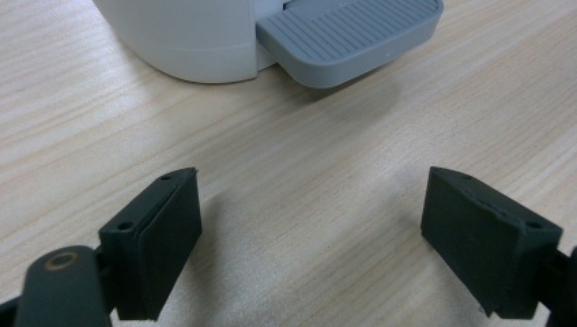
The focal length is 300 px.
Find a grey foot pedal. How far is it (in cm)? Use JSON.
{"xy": [330, 38], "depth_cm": 10.8}
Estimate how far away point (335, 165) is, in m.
0.12
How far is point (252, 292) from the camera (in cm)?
9.6
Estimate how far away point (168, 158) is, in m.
0.12
